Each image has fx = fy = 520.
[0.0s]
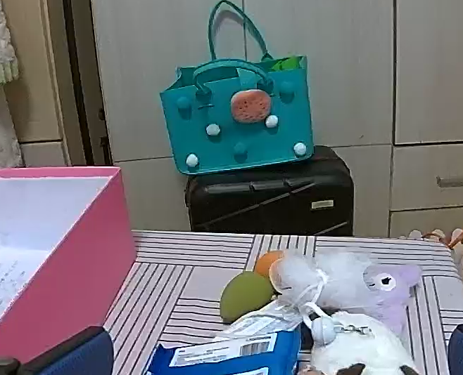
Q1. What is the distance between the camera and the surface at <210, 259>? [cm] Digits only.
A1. 57.8

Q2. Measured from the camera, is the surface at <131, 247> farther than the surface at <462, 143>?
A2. No.

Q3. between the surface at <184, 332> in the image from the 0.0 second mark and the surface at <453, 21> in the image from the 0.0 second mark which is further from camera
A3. surface at <453, 21> in the image from the 0.0 second mark

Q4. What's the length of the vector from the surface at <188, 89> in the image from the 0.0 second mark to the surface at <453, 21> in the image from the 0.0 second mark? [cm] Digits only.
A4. 65.5

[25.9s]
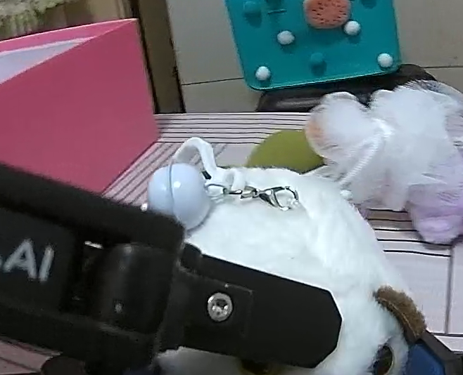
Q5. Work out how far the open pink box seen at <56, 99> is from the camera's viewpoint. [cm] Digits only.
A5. 33.3

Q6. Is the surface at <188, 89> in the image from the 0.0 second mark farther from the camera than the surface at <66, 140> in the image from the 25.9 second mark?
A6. Yes.

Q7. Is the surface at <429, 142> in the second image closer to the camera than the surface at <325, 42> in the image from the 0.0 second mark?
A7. Yes.

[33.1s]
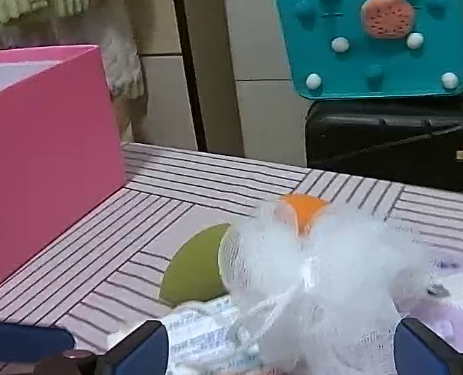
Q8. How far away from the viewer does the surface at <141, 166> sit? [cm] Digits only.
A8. 43.0

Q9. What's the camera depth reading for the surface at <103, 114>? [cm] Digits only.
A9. 37.3

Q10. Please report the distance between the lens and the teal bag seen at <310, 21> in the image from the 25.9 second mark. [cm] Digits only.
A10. 89.1

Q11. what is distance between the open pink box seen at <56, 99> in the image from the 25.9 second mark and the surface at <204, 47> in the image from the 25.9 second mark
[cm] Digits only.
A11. 85.3

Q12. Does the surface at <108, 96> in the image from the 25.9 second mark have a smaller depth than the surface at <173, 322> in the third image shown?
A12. No.

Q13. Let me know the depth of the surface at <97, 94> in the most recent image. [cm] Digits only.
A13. 36.3

